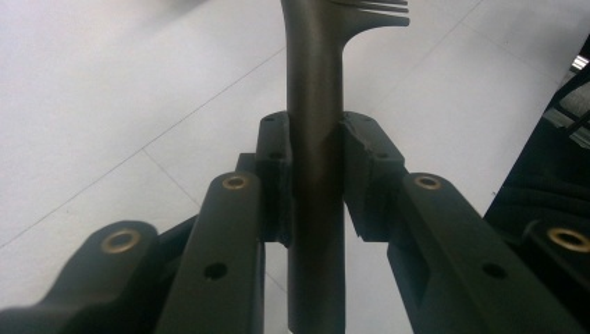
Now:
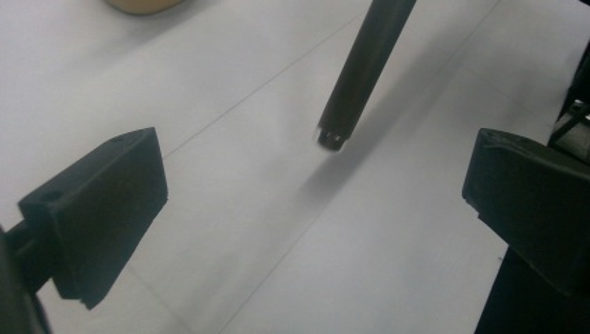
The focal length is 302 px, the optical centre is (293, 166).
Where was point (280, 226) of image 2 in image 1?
hidden
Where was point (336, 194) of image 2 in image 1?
hidden
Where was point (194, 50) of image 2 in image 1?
[224, 20]
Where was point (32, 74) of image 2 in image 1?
[97, 41]
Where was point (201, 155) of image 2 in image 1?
[231, 104]
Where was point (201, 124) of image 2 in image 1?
[231, 80]
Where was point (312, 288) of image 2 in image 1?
hidden
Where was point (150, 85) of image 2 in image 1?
[189, 49]
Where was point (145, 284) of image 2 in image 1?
[190, 199]
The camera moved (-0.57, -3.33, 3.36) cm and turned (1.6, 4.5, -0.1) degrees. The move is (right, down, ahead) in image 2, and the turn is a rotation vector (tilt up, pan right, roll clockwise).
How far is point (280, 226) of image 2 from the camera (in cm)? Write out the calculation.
Same point in image 1: hidden, so can't triangulate
Estimated depth ≈ 17.6 cm
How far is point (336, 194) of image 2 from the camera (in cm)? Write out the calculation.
Same point in image 1: hidden, so can't triangulate
Estimated depth ≈ 19.2 cm
